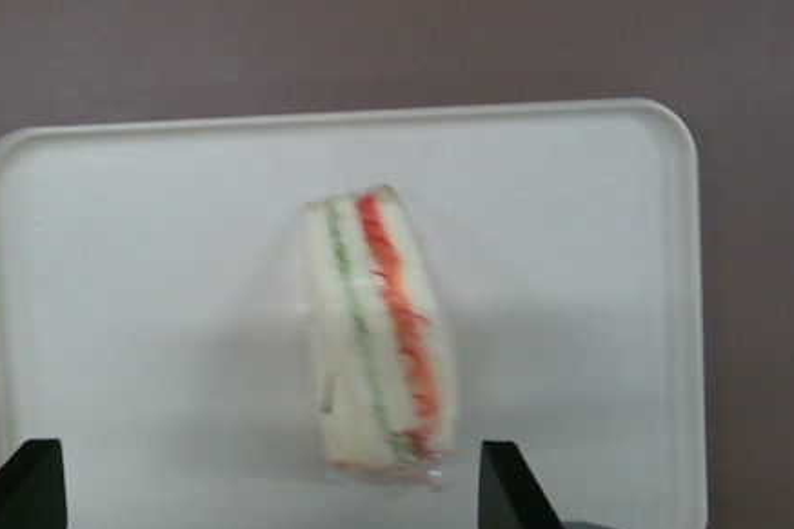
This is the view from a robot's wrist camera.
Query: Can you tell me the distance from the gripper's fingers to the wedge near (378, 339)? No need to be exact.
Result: 159 millimetres
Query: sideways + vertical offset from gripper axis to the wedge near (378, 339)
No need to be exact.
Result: 35 millimetres to the right / 24 millimetres down
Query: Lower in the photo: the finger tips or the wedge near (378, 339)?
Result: the finger tips
